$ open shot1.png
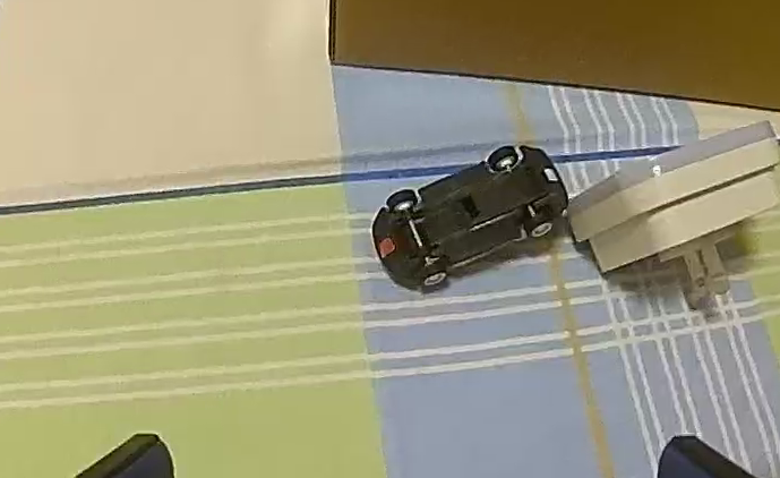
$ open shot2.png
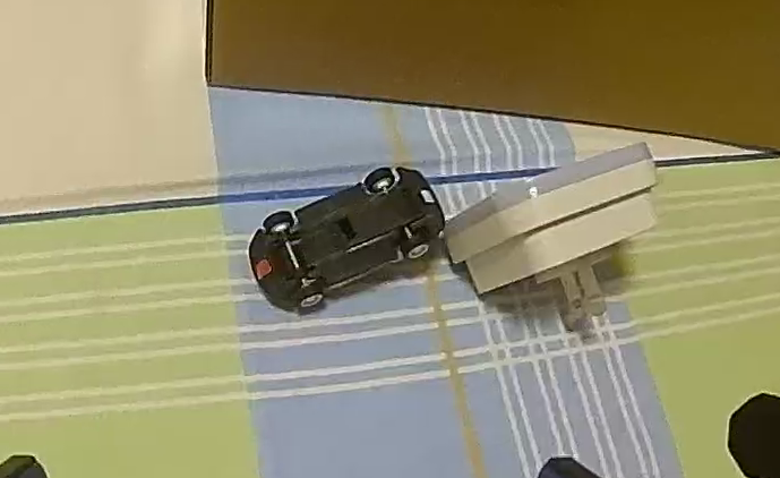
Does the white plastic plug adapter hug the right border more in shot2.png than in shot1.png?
no
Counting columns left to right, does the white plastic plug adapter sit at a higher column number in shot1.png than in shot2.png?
yes
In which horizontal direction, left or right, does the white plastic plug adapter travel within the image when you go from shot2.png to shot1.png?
right
